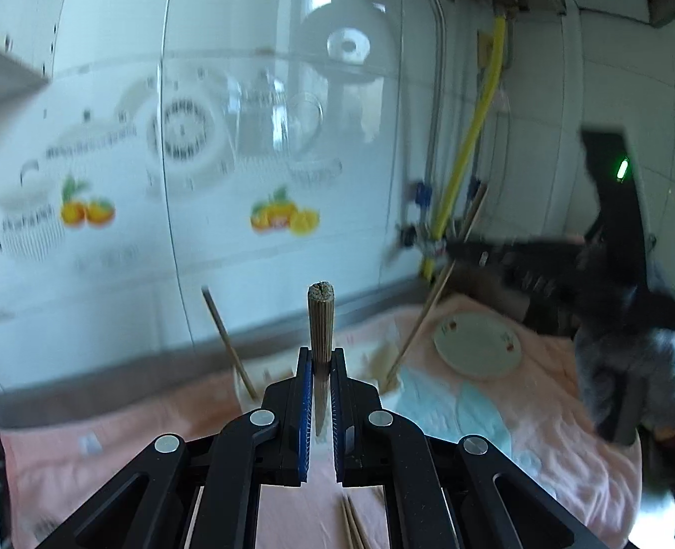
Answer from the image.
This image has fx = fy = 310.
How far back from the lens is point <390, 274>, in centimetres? around 56.0 centimetres
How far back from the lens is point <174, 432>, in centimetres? around 33.6 centimetres
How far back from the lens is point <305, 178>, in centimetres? around 38.0 centimetres
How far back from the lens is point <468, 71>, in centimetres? around 46.1 centimetres
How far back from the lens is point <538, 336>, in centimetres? around 53.6 centimetres
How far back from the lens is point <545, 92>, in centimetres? around 44.5 centimetres
